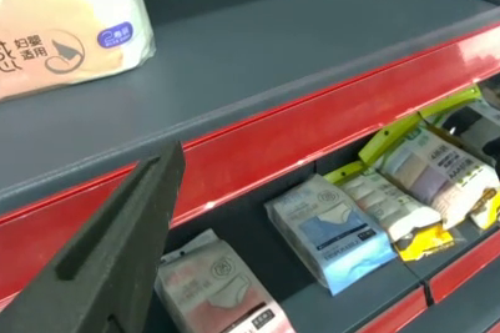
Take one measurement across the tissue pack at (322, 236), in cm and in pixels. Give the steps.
Actual size ~ 12.5 cm
Edge pixels: (299, 255), (359, 208)
Size in the image = sqrt((359 - 299)**2 + (255 - 208)**2) = 76 px
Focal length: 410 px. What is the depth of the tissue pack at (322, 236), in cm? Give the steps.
Depth = focal length * actual size / size in the image = 410 * 12.5 / 76 = 67.4 cm
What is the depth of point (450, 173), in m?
0.693
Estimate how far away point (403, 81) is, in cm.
29.4
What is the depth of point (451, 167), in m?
0.698
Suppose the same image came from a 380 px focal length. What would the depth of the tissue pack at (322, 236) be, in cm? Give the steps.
Depth = focal length * actual size / size in the image = 380 * 12.5 / 76 = 62.5 cm
